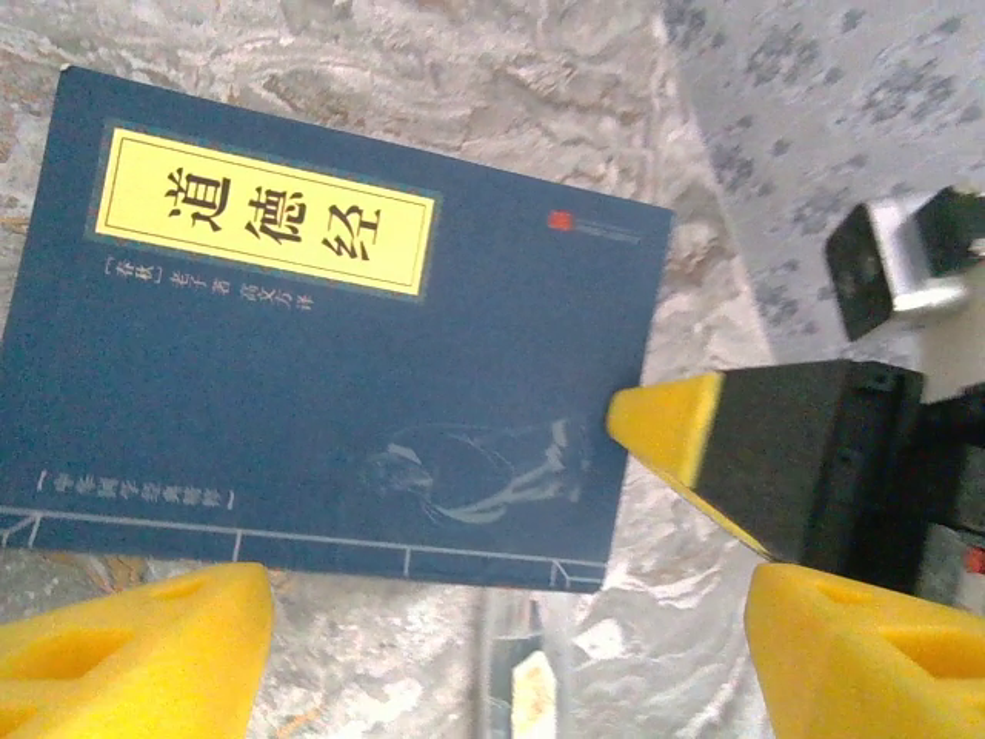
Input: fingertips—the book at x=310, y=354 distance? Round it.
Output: ~4 inches
